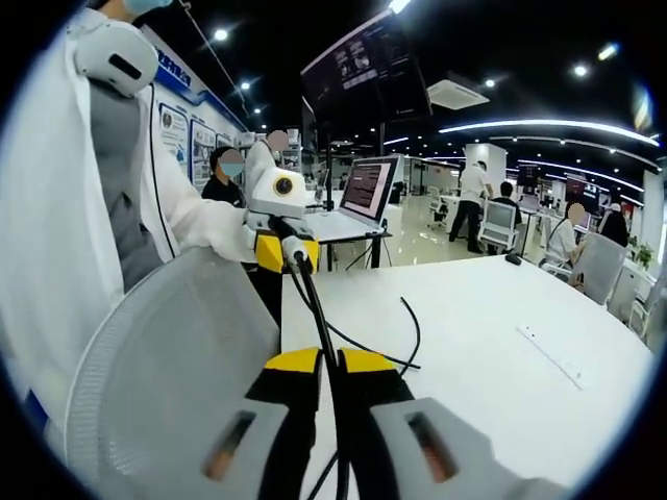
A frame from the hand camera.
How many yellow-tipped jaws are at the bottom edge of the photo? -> Two
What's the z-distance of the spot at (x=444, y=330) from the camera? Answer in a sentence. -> The range from the camera to the spot at (x=444, y=330) is 44.2 cm.
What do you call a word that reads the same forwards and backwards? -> A palindrome
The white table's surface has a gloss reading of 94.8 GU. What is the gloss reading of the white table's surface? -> 94.8 GU
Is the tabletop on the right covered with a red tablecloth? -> No, the tabletop is bare and white.
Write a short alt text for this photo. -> A wide-angle view from a gripper holding a black cable beside a white table in a busy, brightly lit office.
